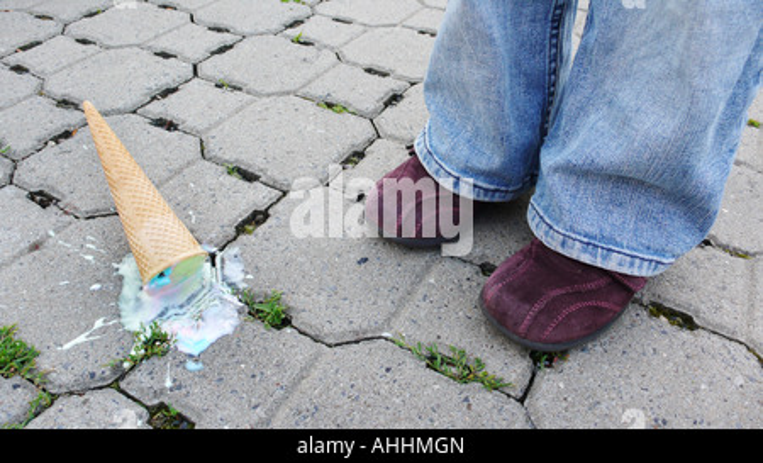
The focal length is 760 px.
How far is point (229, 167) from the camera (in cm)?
69.6
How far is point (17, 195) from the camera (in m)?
0.659
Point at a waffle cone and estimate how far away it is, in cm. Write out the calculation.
Location: (139, 206)
Endpoints: (85, 102), (172, 265)
Span in pixels = sqrt((172 - 85)**2 + (265 - 102)**2) = 185 px
True span ~ 14.2 cm
Distance = focal length * true span / span in pixels = 760 * 14.2 / 185 = 58.3 cm
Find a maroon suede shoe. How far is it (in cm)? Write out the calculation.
Location: (555, 299)
Endpoints: (480, 299), (629, 299)
Span in pixels = 629 - 480 = 149 px
True span ~ 10.5 cm
Distance = focal length * true span / span in pixels = 760 * 10.5 / 149 = 53.6 cm
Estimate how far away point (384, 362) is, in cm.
52.6
